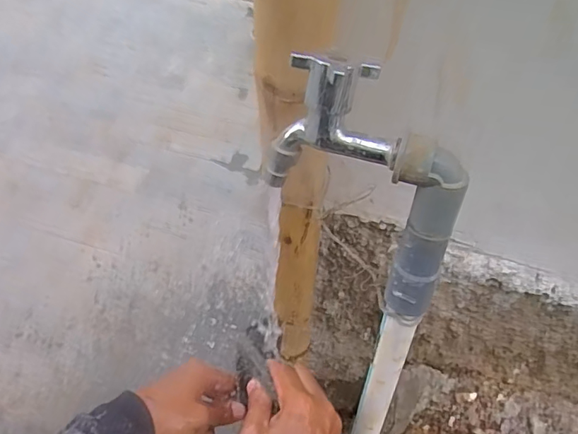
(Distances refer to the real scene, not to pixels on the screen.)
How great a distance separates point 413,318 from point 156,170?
1937 millimetres

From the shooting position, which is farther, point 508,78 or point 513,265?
point 513,265

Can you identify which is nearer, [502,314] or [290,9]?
[290,9]

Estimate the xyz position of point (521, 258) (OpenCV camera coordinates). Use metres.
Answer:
(0.244, 0.043, 0.525)

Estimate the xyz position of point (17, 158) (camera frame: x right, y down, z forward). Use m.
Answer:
(-1.173, -0.252, 2.163)

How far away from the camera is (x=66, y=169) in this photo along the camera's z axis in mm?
2087

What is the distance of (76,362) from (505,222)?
4.559ft

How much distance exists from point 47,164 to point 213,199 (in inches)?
28.53

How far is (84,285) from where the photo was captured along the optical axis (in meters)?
1.68

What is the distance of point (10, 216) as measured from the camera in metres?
1.92

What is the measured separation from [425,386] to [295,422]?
0.41 metres

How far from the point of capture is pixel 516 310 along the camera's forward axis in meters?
0.59

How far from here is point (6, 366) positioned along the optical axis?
1490mm

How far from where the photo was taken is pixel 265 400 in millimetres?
444

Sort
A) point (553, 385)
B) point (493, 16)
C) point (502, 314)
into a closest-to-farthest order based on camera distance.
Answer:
point (493, 16) → point (502, 314) → point (553, 385)

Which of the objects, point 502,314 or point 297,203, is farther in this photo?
point 502,314

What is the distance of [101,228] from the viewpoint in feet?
6.15

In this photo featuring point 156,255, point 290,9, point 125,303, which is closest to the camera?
point 290,9

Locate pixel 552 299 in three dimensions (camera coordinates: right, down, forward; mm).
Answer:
(287, 90, 545)

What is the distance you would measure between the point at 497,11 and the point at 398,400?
24.19 inches

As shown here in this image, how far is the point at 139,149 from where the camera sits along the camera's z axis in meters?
2.24

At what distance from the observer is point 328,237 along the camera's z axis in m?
0.61

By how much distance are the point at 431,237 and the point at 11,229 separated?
1.92m
